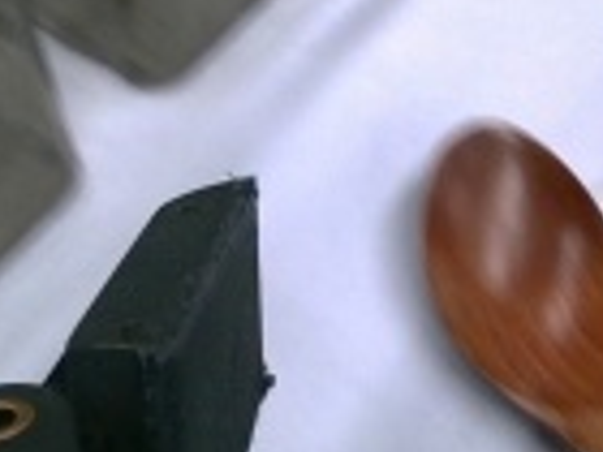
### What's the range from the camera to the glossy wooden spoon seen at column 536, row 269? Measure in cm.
approximately 18.9 cm

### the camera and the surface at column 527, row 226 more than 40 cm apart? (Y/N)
N

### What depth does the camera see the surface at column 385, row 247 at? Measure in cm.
approximately 20.9 cm

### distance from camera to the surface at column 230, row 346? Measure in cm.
approximately 9.1 cm

